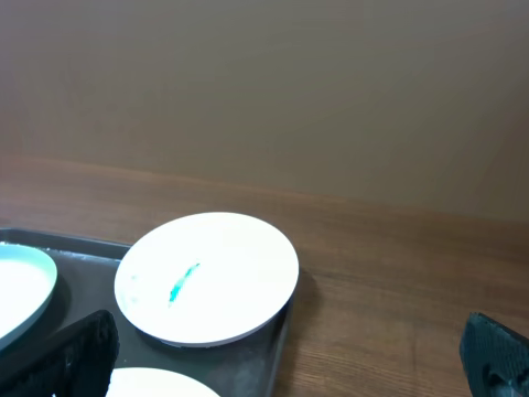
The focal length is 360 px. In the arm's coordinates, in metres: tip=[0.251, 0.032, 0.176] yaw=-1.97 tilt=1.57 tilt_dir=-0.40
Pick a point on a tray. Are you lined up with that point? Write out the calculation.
Tray: pixel (235, 367)
Where the gripper would land if lowered straight down: below the picture
Offset right in the picture ~ -0.033 m
Offset up in the picture ~ 0.139 m
Picture right, in the arm's axes = (cos(yaw), sin(yaw)) = (cos(-1.97), sin(-1.97)) = (-0.389, -0.921)
Picture up, in the arm's axes = (-sin(yaw), cos(yaw)) = (0.921, -0.389)
Move = offset right * picture right + offset up * picture up = -0.033 * (-0.389, -0.921) + 0.139 * (0.921, -0.389) = (0.141, -0.024) m
New position = tip + move = (0.251, 0.032) + (0.141, -0.024) = (0.392, 0.008) m
Length of the move = sqrt(0.141**2 + (-0.024)**2) = 0.143 m
Lined up (within 0.02 m)? 0.143 >= 0.02, so no
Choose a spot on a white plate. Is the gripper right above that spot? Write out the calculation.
White plate: pixel (220, 247)
Where the gripper would land if lowered straight down: below the picture
Offset right in the picture ~ -0.070 m
Offset up in the picture ~ 0.284 m
Picture right, in the arm's axes = (cos(yaw), sin(yaw)) = (cos(-1.97), sin(-1.97)) = (-0.389, -0.921)
Picture up, in the arm's axes = (-sin(yaw), cos(yaw)) = (0.921, -0.389)
Move = offset right * picture right + offset up * picture up = -0.070 * (-0.389, -0.921) + 0.284 * (0.921, -0.389) = (0.289, -0.046) m
New position = tip + move = (0.251, 0.032) + (0.289, -0.046) = (0.540, -0.014) m
Length of the move = sqrt(0.289**2 + (-0.046)**2) = 0.293 m
Lined up (within 0.02 m)? 0.293 >= 0.02, so no
